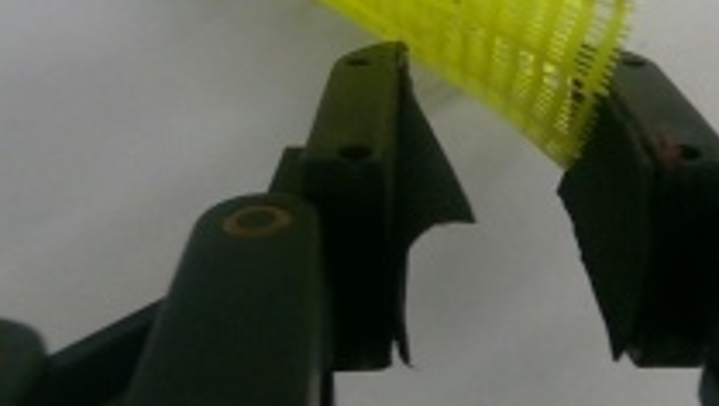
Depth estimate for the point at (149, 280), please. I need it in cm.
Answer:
It's roughly 13.9 cm from the lens.
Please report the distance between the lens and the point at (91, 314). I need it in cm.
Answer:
Roughly 14.1 cm.
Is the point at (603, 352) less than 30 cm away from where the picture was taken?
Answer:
Yep
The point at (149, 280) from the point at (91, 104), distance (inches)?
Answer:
They're about 1.3 in apart.
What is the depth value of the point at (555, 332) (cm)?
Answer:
Depth: 15.0 cm.
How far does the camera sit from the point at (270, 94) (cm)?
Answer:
Roughly 13.0 cm from the viewpoint.
